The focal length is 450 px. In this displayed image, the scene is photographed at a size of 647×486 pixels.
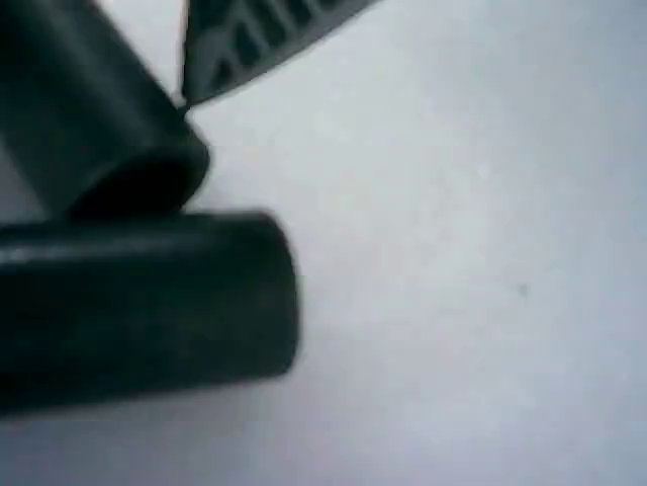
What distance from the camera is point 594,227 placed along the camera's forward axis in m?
0.139

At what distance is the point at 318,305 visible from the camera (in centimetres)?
15.2

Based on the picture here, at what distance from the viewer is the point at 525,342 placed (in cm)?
15.8

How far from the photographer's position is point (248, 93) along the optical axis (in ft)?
0.402

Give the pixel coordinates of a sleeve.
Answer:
[143, 305]
